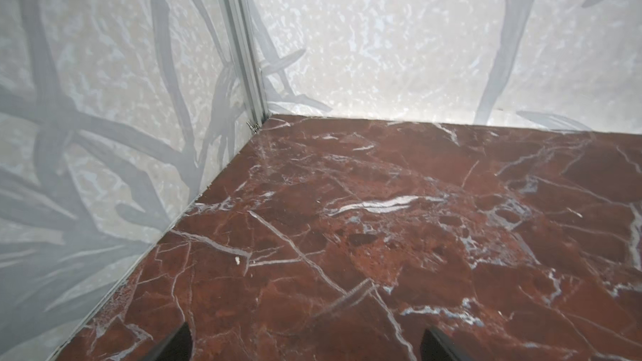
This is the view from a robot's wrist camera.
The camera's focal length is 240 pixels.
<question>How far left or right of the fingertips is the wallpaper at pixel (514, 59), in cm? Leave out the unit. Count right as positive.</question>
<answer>+28.6</answer>
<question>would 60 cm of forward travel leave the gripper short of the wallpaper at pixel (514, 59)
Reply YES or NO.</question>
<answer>NO.</answer>
